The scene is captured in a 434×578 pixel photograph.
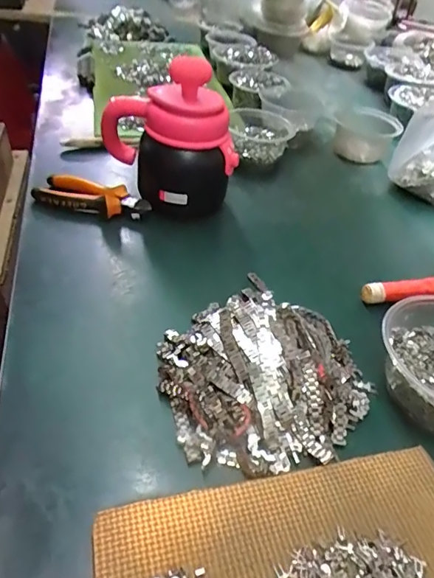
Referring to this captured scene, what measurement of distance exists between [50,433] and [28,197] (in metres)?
0.345

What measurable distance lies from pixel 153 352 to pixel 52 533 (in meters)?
0.167

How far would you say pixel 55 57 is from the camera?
895 millimetres

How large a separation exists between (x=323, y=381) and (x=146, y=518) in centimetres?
17.6

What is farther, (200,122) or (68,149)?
(68,149)

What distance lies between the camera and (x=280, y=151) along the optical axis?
0.712 m

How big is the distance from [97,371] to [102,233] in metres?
0.210

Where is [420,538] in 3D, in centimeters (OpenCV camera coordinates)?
(14.4, 17.7, 32.9)

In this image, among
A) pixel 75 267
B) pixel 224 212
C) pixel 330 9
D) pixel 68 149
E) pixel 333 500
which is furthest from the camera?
pixel 330 9

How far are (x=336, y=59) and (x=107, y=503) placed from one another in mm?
1127

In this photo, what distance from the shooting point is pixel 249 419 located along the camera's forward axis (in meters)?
0.372

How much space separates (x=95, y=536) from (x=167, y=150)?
0.402 metres

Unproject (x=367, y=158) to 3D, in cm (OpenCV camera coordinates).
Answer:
(24.7, -21.4, 76.5)

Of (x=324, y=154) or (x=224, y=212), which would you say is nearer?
(x=224, y=212)

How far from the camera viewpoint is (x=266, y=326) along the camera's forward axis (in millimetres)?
399

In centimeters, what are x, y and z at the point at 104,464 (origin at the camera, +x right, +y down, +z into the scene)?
(-8.6, 13.4, 35.4)

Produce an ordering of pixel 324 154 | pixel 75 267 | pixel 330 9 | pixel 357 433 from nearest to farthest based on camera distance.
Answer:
pixel 357 433 < pixel 75 267 < pixel 324 154 < pixel 330 9

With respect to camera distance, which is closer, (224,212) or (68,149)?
(224,212)

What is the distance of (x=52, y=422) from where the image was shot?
36.7 centimetres

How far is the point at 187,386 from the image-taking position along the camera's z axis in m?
0.388

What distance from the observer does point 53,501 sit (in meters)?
0.326

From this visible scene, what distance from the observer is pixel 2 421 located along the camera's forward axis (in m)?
0.362

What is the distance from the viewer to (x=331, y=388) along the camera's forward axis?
39.3cm
